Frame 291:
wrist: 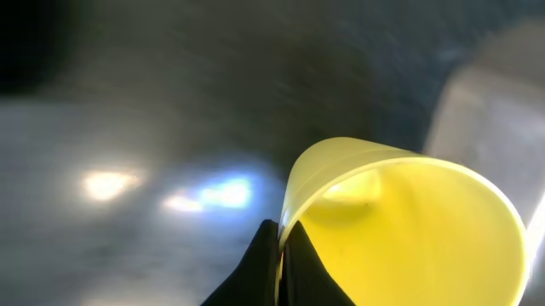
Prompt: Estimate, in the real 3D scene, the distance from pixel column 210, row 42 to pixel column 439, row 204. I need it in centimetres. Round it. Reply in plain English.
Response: The distance from pixel column 210, row 42 to pixel column 439, row 204 is 13 cm.

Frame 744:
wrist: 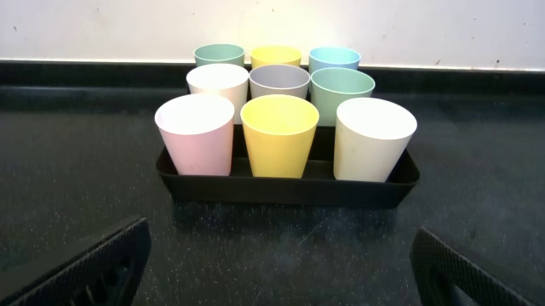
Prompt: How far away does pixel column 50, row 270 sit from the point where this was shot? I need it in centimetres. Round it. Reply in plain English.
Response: By my estimate, pixel column 50, row 270 is 6 cm from the camera.

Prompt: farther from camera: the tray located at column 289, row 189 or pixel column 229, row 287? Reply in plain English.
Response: Depth comparison of the tray located at column 289, row 189 and pixel column 229, row 287: the farther is the tray located at column 289, row 189.

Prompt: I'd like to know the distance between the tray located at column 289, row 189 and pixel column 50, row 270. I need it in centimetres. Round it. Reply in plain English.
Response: In the real scene, the tray located at column 289, row 189 and pixel column 50, row 270 are separated by 22 cm, point to point.

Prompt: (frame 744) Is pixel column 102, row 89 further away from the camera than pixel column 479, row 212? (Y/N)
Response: Y

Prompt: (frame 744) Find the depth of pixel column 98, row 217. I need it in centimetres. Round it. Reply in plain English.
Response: The depth of pixel column 98, row 217 is 27 cm.

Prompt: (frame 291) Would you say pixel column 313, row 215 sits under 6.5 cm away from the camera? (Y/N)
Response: N

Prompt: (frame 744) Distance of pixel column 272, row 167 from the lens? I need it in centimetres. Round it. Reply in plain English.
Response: Along the camera's viewing axis, pixel column 272, row 167 is 27 cm out.

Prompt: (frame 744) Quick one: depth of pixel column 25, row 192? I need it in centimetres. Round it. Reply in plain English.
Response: Along the camera's viewing axis, pixel column 25, row 192 is 30 cm out.

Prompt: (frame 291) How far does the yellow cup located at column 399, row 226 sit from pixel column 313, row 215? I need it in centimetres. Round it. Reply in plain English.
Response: Measured point to point, pixel column 313, row 215 and the yellow cup located at column 399, row 226 are 4 cm apart.

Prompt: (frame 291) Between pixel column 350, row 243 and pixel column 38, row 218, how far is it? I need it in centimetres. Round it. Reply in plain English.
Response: Taking depth into account, pixel column 38, row 218 and pixel column 350, row 243 are 17 cm apart.

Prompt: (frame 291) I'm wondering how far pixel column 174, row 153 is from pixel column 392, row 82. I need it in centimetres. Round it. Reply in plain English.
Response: The 3D distance between pixel column 392, row 82 and pixel column 174, row 153 comes to 14 cm.

